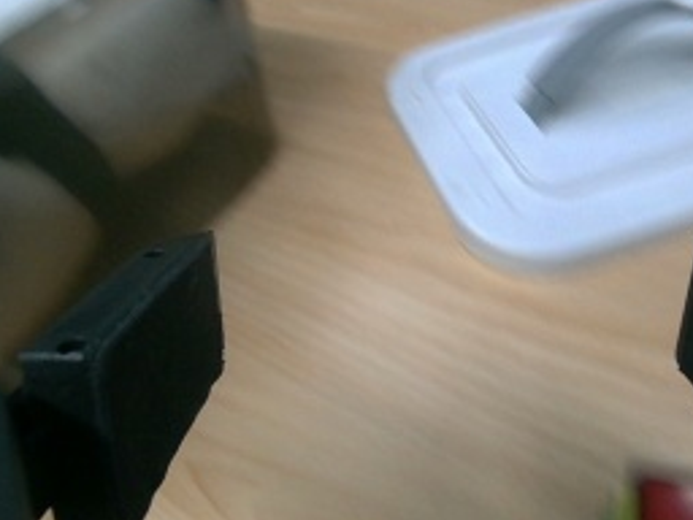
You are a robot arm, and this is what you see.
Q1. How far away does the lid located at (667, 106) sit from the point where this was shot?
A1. 11.4 in

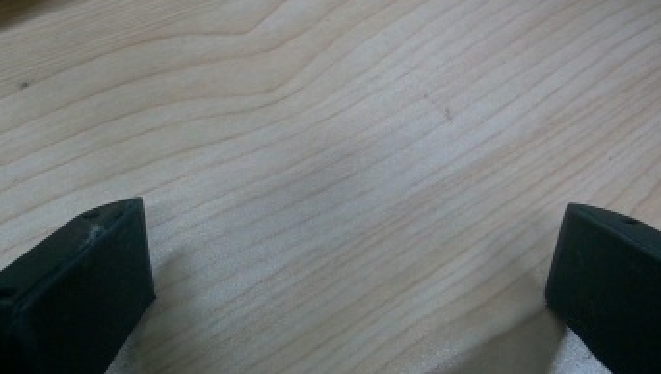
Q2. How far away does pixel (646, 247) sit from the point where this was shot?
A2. 2.7 in

